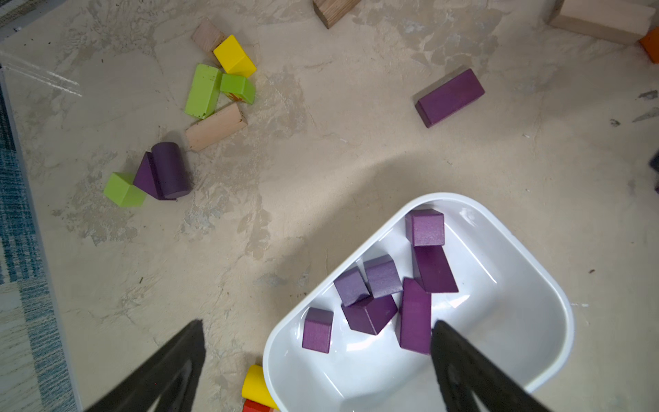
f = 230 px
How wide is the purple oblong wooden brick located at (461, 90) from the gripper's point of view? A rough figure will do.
~3 centimetres
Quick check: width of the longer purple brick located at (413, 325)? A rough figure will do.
~3 centimetres
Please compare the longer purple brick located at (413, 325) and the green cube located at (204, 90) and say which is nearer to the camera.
the longer purple brick
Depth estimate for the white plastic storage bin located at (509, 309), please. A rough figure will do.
~23 centimetres
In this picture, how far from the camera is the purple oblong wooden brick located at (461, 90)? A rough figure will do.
~24 centimetres
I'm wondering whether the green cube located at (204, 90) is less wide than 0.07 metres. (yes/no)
yes
